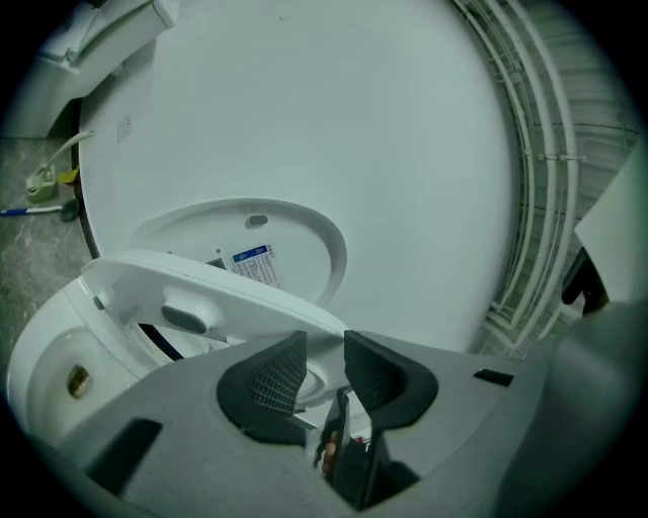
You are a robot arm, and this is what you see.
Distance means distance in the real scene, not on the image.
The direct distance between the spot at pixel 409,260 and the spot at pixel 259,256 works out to fifty centimetres.
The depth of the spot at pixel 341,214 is forty centimetres.
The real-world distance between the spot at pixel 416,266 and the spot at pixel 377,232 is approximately twenty-six centimetres.
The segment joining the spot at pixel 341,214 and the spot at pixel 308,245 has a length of twelve centimetres.
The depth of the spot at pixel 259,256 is thirty-three centimetres.
